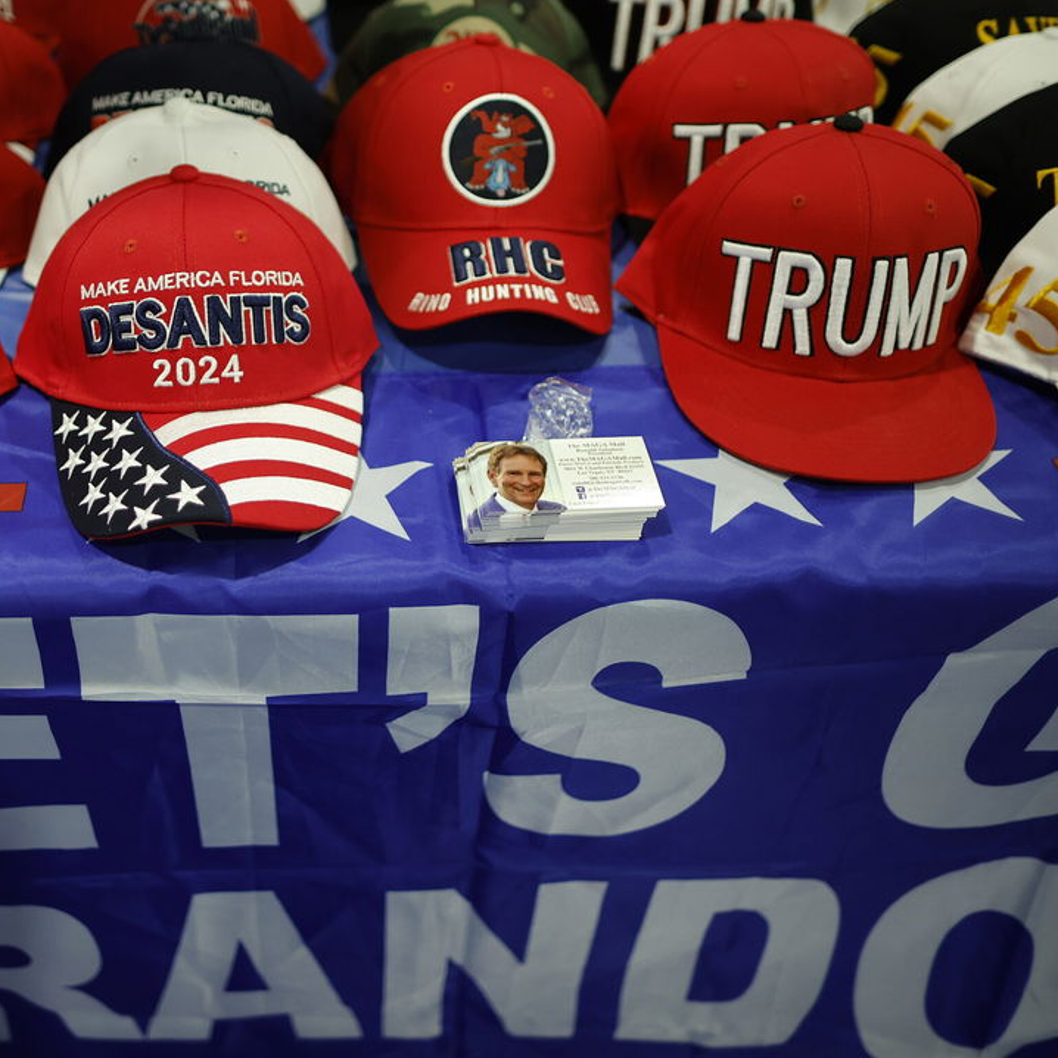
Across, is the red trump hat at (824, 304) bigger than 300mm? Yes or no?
No
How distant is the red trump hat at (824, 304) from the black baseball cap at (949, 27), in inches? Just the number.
11.4
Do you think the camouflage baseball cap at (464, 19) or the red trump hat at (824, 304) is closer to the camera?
red trump hat
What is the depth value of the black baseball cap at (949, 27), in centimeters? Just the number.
93.0
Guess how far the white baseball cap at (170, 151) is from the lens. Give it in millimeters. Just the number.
821
